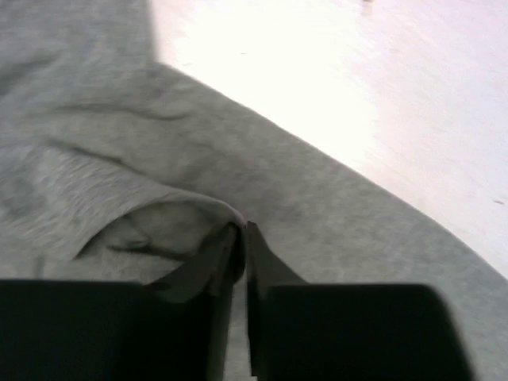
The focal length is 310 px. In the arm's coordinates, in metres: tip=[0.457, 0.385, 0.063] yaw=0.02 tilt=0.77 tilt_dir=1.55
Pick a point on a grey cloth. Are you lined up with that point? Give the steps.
Grey cloth: at (112, 135)
Going straight down, the gripper lands at: (241, 215)
Gap right in the picture ~ -0.072 m
Gap up in the picture ~ 0.046 m
Picture right, in the arm's axes = (cos(yaw), sin(yaw)) = (cos(0.02), sin(0.02)) = (1.000, 0.020)
Picture up, in the arm's axes = (-sin(yaw), cos(yaw)) = (-0.020, 1.000)
Move = gap right * picture right + gap up * picture up = -0.072 * (1.000, 0.020) + 0.046 * (-0.020, 1.000) = (-0.073, 0.045) m
Target = tip + move = (0.457, 0.385) + (-0.073, 0.045) = (0.384, 0.430) m
Distance to move = sqrt((-0.073)**2 + 0.045**2) = 0.086 m
Lined up (within 0.02 m)? 0.086 >= 0.02, so no
